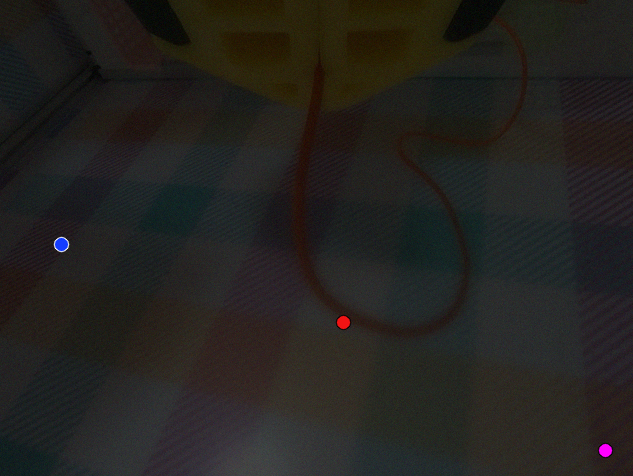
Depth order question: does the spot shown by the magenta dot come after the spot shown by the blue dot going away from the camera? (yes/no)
No

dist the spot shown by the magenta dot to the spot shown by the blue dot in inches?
25.3

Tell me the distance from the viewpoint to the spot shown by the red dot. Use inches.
16.0

